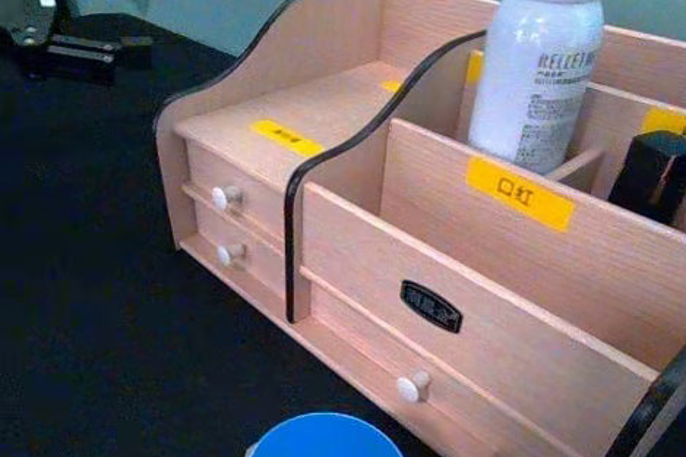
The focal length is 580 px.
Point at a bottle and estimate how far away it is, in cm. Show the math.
Position in the image: (546, 31)
Edge pixels: (487, 35), (591, 67)
Apparent span = √((591 - 487)² + (67 - 35)²) = 109 px
Physical span ≈ 4.3 cm
Depth = focal length · physical span / apparent span = 580 · 4.3 / 109 = 22.9 cm
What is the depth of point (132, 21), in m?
0.79
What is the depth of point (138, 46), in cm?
34.1
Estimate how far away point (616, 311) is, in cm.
23.0
